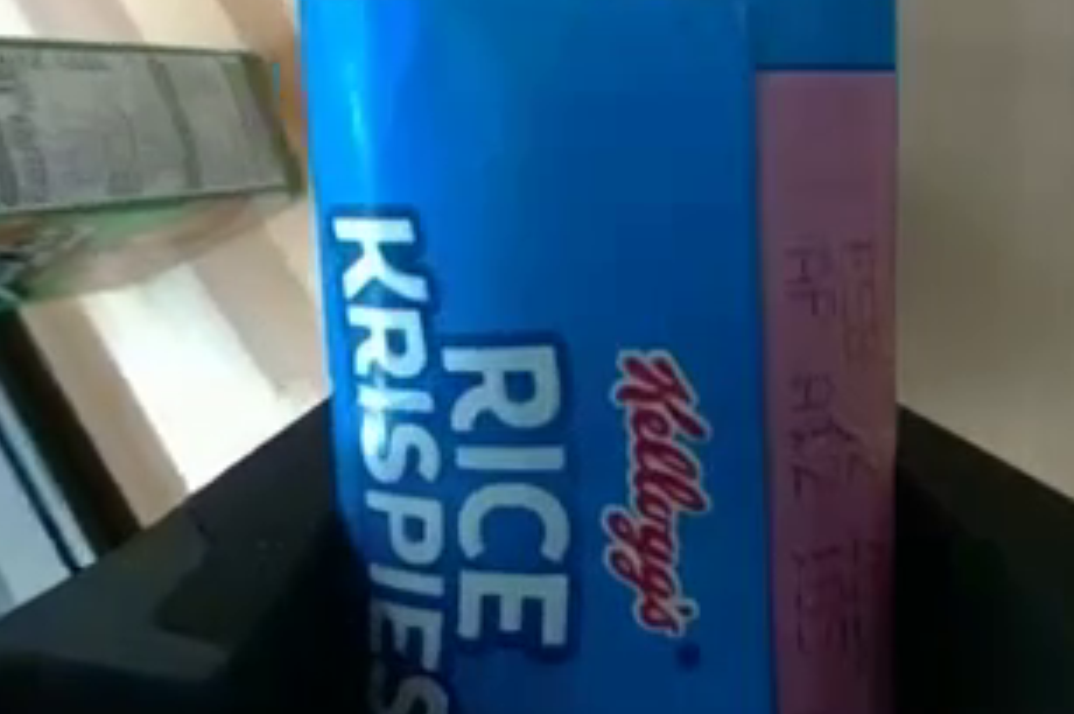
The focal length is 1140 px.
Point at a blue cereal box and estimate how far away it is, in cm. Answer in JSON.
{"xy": [592, 358], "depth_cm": 6.9}
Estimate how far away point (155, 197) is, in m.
0.250
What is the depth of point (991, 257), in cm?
17.7
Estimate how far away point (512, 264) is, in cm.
6.9
